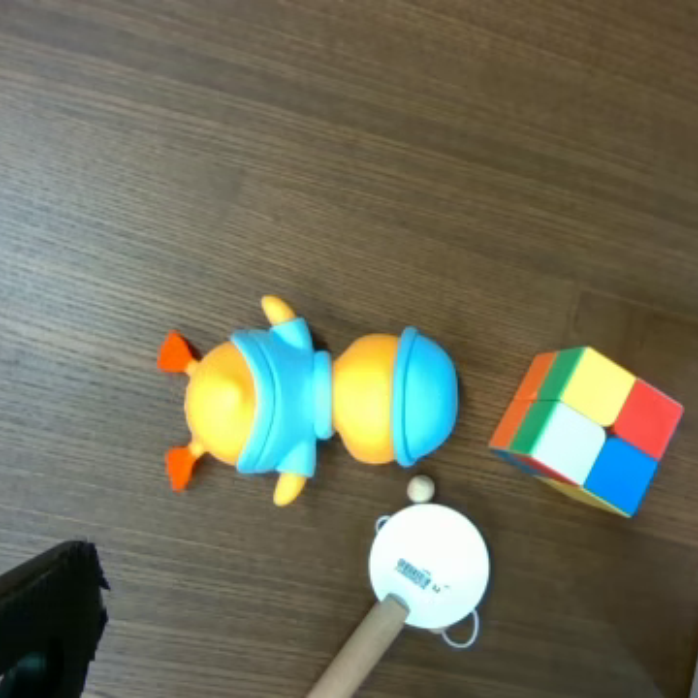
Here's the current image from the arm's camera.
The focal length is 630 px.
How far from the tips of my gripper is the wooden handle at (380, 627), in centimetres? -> roughly 17.9cm
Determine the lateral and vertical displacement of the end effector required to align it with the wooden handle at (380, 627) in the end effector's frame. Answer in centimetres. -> The in-plane displacement from the gripper axis to the wooden handle at (380, 627) amounts to 1.0cm to the left and 14.1cm down.
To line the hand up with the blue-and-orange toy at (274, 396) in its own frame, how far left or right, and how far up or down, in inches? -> The gripper should go 1.8in to the left and 1.6in down.
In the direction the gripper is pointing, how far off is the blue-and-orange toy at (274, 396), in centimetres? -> About 12.1cm.
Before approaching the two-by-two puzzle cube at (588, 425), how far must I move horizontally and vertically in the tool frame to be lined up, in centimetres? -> Shift 7.1cm to the right and 6.1cm down.
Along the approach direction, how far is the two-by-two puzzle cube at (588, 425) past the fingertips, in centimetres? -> 13.4cm in the pointing direction.
